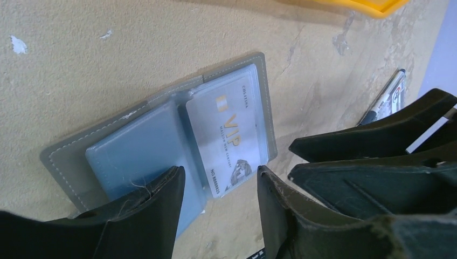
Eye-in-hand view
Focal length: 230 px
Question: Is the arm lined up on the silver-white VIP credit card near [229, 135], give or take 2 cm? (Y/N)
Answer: Y

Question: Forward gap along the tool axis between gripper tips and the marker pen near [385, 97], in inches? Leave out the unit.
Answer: 7.8

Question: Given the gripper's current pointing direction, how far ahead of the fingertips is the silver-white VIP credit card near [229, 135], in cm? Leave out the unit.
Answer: 3.7

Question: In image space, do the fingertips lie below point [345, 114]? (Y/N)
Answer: Y

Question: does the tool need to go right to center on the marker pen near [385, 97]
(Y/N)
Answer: Y

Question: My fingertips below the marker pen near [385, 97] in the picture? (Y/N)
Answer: Y

